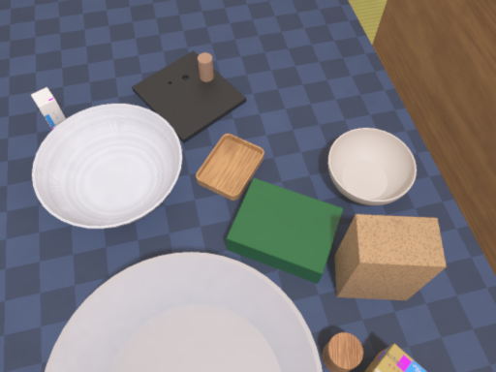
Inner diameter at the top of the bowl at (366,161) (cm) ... 11.1 centimetres
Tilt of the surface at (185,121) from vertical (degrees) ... 90 deg
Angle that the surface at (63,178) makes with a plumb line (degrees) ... 47 deg
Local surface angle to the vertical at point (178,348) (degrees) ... 90 deg
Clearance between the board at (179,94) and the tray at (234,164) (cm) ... 3.3 centimetres
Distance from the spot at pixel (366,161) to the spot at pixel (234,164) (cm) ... 18.9 centimetres
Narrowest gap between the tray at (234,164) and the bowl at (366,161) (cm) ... 9.3 centimetres
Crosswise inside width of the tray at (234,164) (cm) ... 6.3 centimetres
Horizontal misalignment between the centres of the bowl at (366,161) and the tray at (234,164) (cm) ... 18.9 centimetres
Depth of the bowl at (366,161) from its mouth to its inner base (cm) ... 4.2 centimetres
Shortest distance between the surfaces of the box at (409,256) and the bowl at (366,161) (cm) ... 5.6 centimetres
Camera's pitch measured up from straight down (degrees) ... 30 deg
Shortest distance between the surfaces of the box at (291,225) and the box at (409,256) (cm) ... 0.9 centimetres
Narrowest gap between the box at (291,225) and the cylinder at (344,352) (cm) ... 6.8 centimetres
